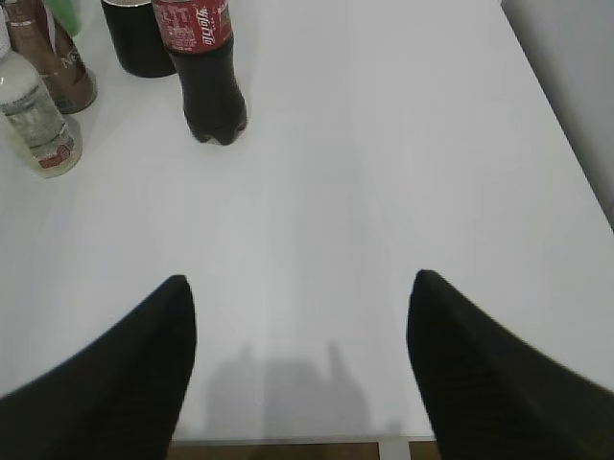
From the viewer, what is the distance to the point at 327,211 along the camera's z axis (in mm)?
421

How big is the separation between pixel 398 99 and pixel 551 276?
0.767 ft

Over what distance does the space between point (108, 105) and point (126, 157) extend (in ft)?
0.272

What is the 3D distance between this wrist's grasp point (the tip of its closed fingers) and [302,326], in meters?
0.246

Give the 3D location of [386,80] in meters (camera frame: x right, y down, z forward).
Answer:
(0.085, -0.145, 0.521)

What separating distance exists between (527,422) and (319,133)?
0.427 m

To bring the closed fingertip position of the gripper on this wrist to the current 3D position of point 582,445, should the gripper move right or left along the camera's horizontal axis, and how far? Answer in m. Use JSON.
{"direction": "right", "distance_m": 0.033}

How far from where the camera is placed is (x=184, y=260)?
395 millimetres

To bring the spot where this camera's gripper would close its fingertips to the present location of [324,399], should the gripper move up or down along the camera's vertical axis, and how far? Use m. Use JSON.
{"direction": "down", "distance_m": 0.104}

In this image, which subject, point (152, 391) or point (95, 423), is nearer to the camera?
point (95, 423)

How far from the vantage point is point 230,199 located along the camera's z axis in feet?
1.414

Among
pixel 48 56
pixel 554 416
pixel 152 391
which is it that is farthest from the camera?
pixel 48 56

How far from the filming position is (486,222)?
41.0 centimetres

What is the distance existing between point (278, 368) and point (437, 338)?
261 millimetres

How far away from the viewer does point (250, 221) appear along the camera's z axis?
416 millimetres

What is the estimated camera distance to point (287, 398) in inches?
12.97

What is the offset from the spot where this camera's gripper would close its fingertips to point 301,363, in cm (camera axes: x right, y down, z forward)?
(-0.4, 8.4, 22.2)

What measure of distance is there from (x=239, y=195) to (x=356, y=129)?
0.457 feet

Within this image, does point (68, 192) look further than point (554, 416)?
Yes

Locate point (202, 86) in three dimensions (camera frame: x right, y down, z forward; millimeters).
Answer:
(-94, -111, 416)

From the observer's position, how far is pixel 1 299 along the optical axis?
378 mm

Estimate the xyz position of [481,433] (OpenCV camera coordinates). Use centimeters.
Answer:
(2.9, 3.7, 8.0)

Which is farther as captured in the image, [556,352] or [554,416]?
[556,352]

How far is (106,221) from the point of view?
420mm

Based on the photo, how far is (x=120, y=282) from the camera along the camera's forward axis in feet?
1.261

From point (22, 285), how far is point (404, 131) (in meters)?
0.369

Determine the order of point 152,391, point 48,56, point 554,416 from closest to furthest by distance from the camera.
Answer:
point 554,416, point 152,391, point 48,56
